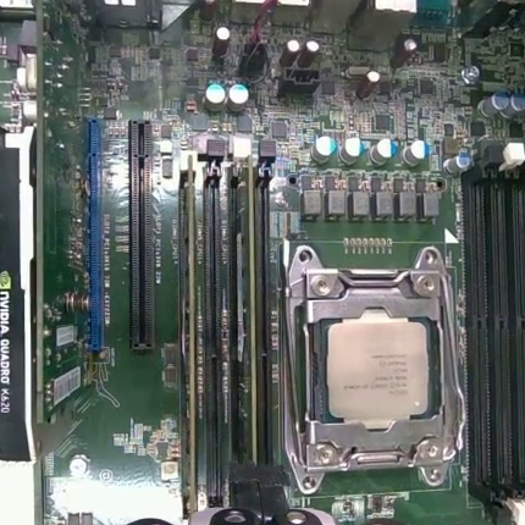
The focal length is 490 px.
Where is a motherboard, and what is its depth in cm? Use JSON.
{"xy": [142, 440], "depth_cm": 19.5}
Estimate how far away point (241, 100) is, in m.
0.194
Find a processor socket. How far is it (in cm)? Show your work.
Position in the image: (374, 365)
Edges: (282, 368), (457, 368)
Span in pixels = 457 - 282 = 175 px
Actual span ≈ 7.6 cm
Distance = focal length * actual span / span in pixels = 490 * 7.6 / 175 = 21.3 cm
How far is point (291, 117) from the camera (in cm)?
20.5
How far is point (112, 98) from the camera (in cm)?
19.7
